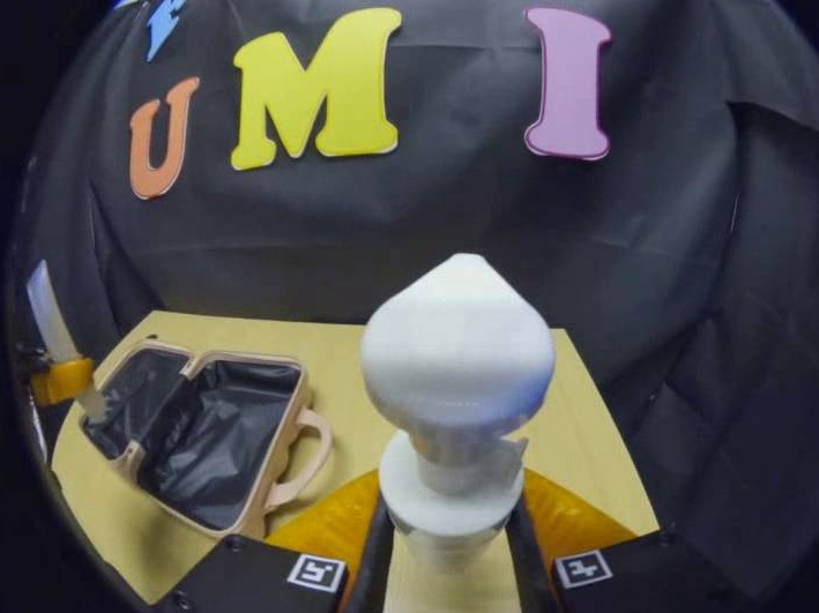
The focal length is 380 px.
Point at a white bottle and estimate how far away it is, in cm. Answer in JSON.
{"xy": [459, 343], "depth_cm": 6.9}
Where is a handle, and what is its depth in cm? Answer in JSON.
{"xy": [284, 493], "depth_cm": 36.4}
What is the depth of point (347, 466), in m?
0.448
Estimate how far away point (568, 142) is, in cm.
58.2
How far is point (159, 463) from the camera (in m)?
0.379
